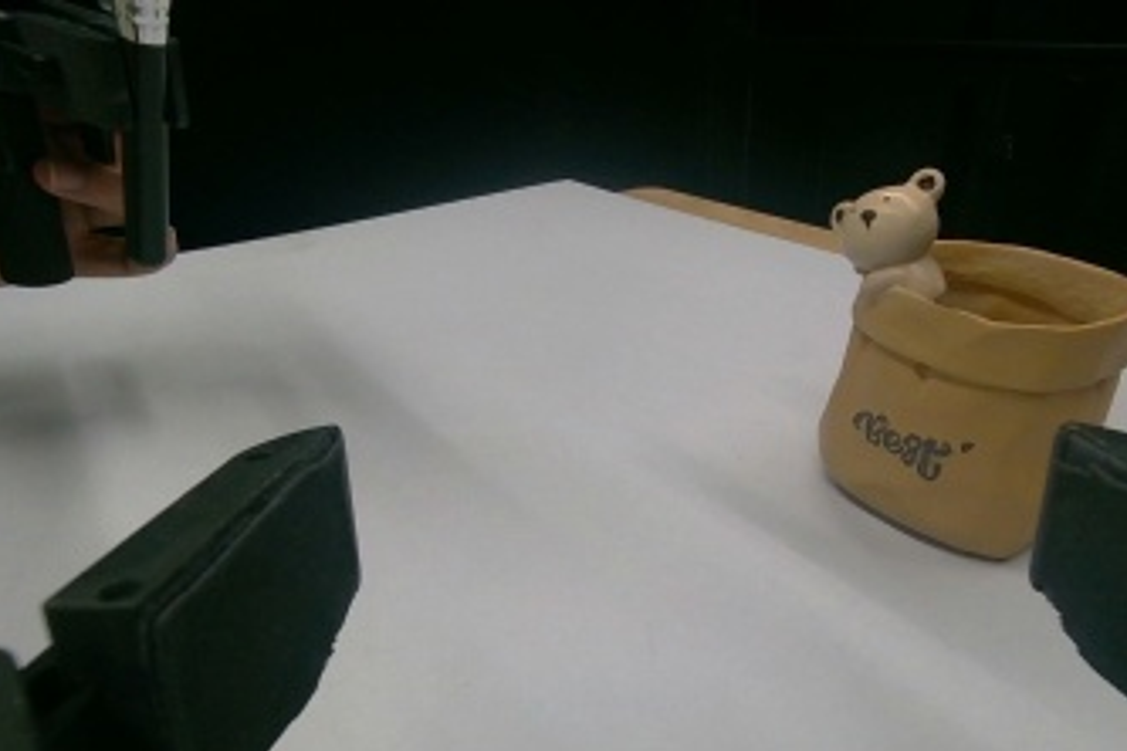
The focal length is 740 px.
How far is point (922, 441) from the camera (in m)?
0.217
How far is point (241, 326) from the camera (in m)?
0.413
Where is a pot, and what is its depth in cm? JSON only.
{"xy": [976, 397], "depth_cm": 20.2}
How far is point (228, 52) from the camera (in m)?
0.871
